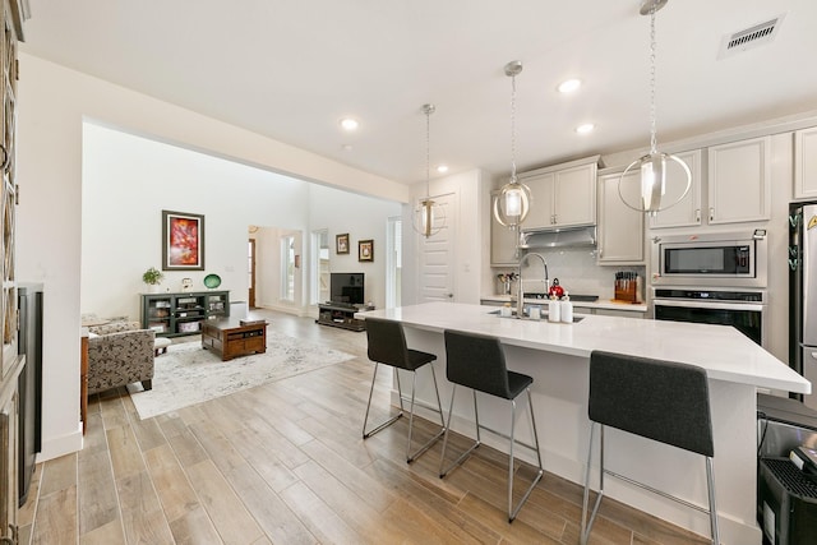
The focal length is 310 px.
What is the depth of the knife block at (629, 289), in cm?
348.5
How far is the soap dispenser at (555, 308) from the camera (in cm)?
215.4
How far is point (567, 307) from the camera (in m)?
2.13
